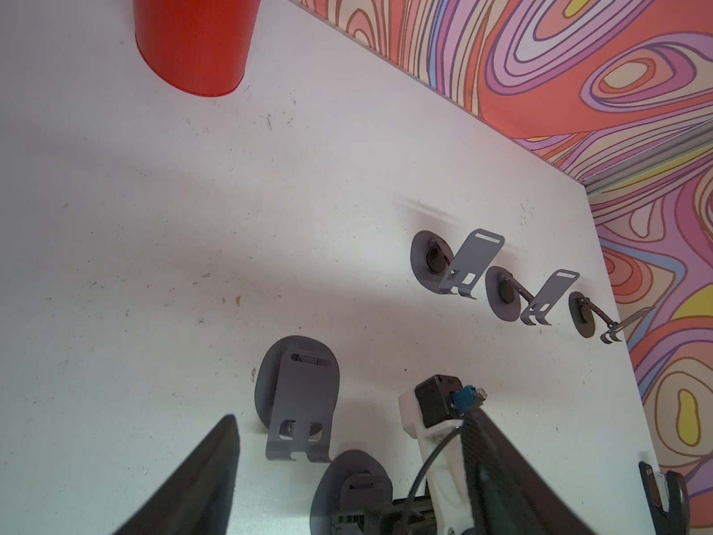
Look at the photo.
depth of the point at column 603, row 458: 51.2 centimeters
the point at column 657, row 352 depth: 67.3 centimeters
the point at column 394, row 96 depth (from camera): 48.4 centimeters
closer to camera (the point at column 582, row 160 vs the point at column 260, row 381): The point at column 260, row 381
